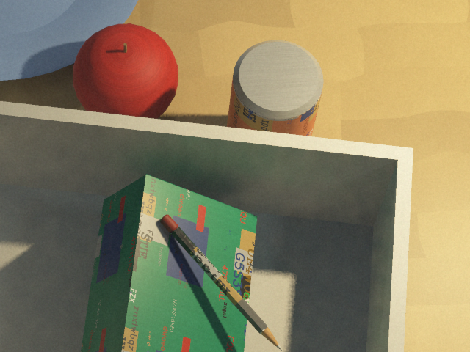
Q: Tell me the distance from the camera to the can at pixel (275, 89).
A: I'd estimate 1029 millimeters.
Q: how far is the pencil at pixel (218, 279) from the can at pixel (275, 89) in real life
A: About 145 millimeters apart.
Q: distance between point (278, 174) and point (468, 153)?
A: Around 187 millimeters, point to point.
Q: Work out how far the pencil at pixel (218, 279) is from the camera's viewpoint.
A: Around 994 millimeters.
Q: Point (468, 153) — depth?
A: Around 1154 millimeters.
